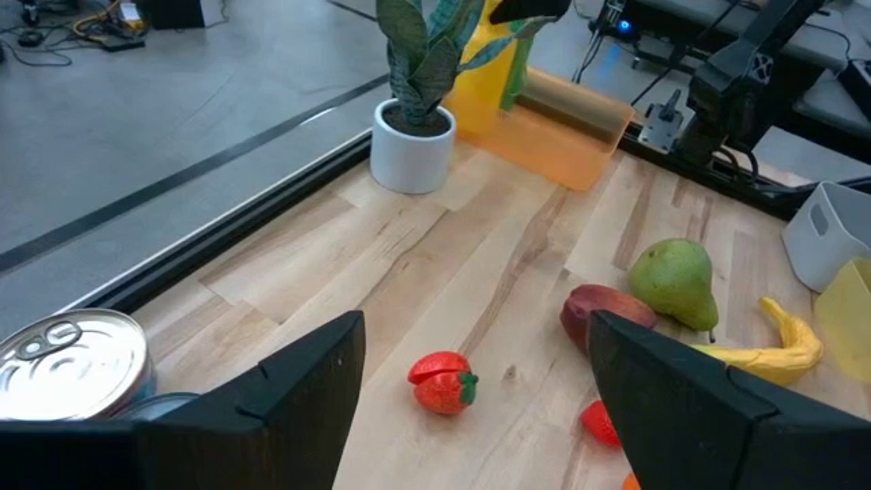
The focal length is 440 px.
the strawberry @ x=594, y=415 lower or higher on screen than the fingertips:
lower
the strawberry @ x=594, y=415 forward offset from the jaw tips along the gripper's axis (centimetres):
17.9
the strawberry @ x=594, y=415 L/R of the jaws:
right
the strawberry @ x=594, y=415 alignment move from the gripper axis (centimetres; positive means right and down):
(10.9, 18.1)
